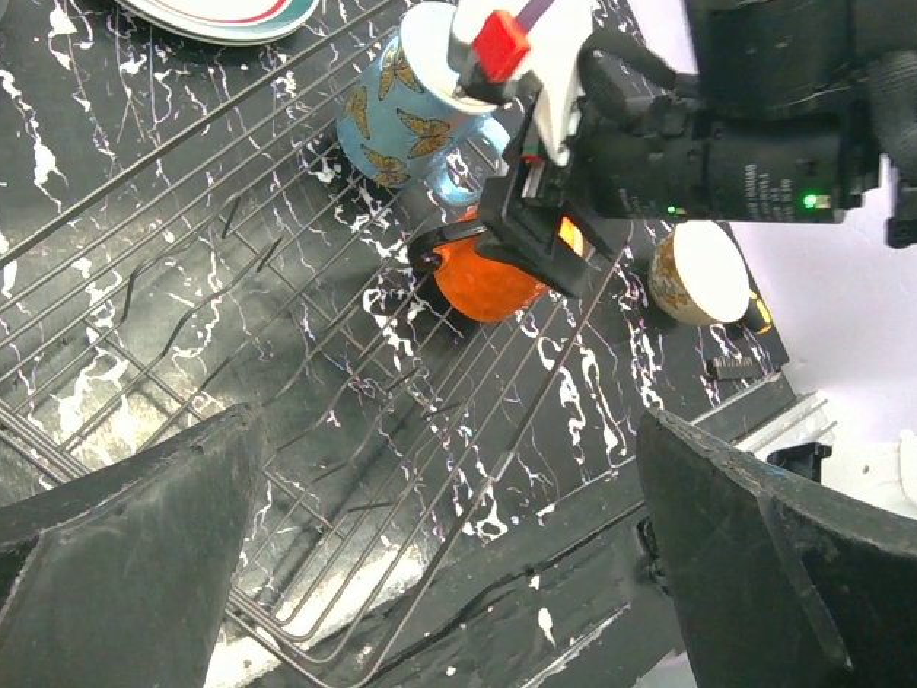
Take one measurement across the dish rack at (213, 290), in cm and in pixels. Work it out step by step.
Actual size ≈ 35.5 cm
Edge pixels: (155, 151), (445, 563)
Apparent size = √((445 - 155)² + (563 - 151)²) = 504 px
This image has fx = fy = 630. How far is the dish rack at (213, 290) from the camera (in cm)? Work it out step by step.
Depth = focal length × actual size / apparent size = 630 × 35.5 / 504 = 44.4 cm
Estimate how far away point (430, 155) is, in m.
0.457
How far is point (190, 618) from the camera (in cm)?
10.9
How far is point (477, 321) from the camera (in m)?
0.500
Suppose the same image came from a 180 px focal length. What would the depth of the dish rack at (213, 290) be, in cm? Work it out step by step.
Depth = focal length × actual size / apparent size = 180 × 35.5 / 504 = 12.7 cm
